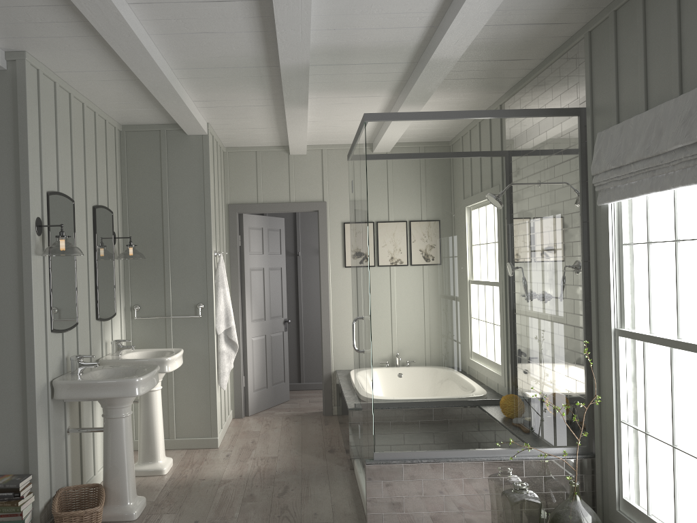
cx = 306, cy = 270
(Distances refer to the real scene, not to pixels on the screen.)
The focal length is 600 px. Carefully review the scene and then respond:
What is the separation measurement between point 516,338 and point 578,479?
2.72 feet

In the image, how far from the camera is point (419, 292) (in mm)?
3309

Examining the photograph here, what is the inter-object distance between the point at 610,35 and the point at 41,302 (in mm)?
3370

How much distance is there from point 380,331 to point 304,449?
215 cm

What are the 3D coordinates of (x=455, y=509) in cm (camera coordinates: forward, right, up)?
(327, 81, -130)

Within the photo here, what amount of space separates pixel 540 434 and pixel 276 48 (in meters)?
2.62

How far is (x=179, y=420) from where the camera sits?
203 inches

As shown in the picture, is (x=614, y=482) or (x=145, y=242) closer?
(x=614, y=482)

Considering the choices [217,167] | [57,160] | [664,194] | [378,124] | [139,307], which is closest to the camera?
[664,194]

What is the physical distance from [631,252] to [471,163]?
0.92m

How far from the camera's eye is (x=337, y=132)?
18.5ft

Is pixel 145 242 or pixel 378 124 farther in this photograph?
pixel 145 242

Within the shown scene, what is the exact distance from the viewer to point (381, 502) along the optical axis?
3.27m

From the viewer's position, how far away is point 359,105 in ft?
15.5

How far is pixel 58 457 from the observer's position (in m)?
3.68

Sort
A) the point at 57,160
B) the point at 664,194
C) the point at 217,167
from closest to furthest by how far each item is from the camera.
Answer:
the point at 664,194, the point at 57,160, the point at 217,167

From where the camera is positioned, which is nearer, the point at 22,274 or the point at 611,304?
the point at 611,304

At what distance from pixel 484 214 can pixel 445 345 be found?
751 millimetres

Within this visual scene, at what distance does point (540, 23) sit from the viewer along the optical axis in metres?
3.19

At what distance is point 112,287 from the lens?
477 centimetres

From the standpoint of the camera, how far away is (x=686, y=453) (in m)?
2.50

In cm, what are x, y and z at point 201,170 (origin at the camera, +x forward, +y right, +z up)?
(515, -90, 86)

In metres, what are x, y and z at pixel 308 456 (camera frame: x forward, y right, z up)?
(4.86, 0.01, -1.50)
